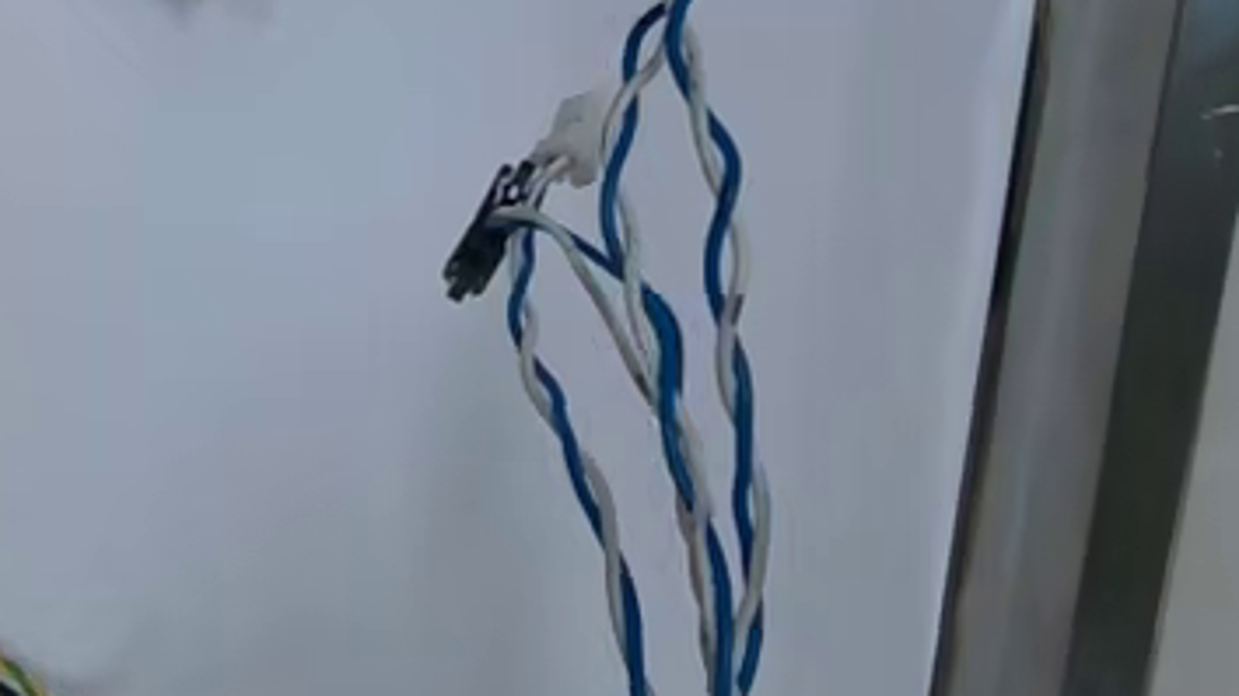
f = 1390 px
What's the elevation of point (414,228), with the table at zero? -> It's 0.000 m up.
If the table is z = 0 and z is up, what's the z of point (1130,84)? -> It's 0.021 m up.
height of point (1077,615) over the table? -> It's 0.030 m up.
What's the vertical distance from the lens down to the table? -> The camera is at 0.201 m.
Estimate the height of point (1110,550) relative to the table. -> It's 0.030 m up.
